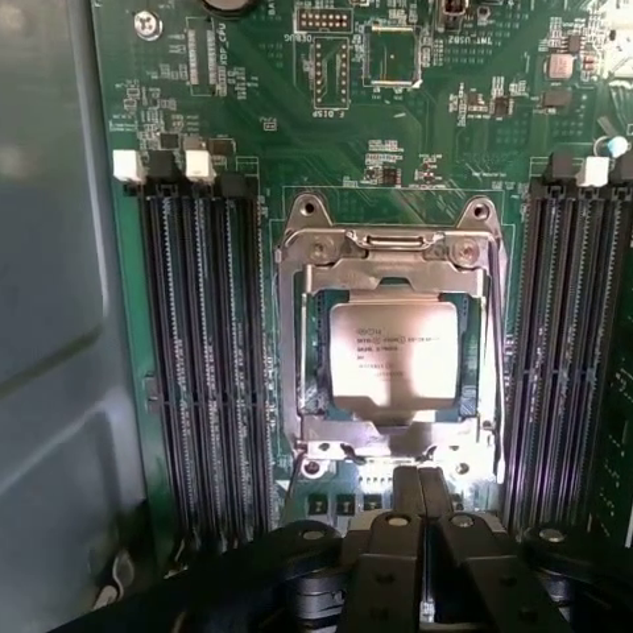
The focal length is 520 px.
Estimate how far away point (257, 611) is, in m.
0.087
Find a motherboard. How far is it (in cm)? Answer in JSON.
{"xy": [454, 236], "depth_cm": 16.6}
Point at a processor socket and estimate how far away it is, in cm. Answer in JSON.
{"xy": [393, 309], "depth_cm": 17.0}
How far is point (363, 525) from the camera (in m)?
0.111
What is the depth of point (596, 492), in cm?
19.0
